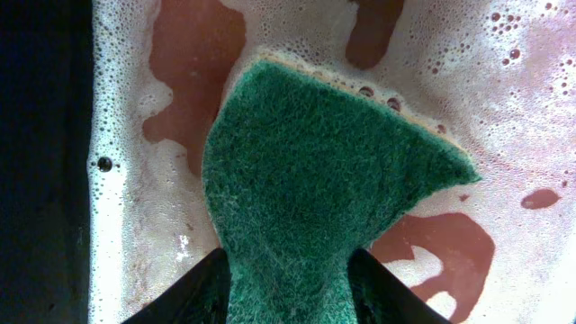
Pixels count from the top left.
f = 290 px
Could you estimate how far the green sponge is from the fingertips of the gripper, in millimetres? 35 millimetres.
